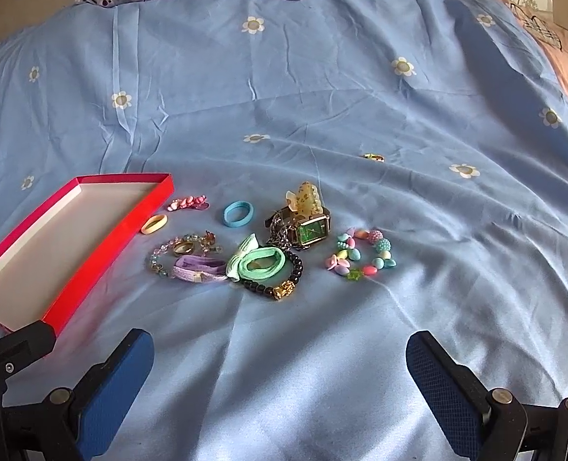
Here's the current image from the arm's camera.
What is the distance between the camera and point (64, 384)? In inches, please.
6.4 inches
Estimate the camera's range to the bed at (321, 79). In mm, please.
544 millimetres
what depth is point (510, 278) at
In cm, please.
20.3 centimetres
